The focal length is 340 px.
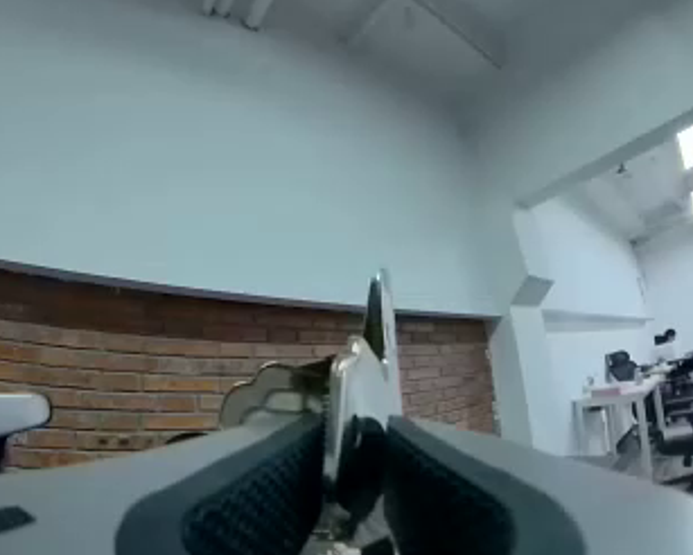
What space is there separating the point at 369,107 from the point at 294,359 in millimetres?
1399

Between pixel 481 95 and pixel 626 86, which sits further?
pixel 481 95

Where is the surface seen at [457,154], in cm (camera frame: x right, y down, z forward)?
(75.7, -83.6, 217.2)

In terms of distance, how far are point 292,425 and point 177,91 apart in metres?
1.424

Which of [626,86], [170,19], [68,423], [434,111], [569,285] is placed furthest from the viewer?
[569,285]

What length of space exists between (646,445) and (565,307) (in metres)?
1.255

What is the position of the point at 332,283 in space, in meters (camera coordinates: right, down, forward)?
(-0.052, 0.022, 1.300)

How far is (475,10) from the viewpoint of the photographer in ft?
5.934

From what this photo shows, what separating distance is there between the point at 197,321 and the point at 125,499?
115.1 centimetres

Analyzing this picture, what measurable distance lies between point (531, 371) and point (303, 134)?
1.788 metres

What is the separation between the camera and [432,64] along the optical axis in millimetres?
2068

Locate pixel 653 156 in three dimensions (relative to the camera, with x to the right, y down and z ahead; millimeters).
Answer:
(3365, -1272, 2820)

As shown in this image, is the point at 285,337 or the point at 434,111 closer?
the point at 285,337

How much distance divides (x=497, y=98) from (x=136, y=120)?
2.254 meters

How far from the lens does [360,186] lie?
1.545 metres

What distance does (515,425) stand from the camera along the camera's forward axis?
1.759m

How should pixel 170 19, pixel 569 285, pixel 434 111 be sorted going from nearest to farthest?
pixel 170 19 < pixel 434 111 < pixel 569 285

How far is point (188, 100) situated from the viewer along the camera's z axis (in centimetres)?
114.6

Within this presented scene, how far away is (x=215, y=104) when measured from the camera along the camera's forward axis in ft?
3.973

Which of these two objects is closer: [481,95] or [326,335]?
[326,335]

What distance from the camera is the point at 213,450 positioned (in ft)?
0.260

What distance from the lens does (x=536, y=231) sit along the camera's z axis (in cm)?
205.7

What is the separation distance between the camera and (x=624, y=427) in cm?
306.5
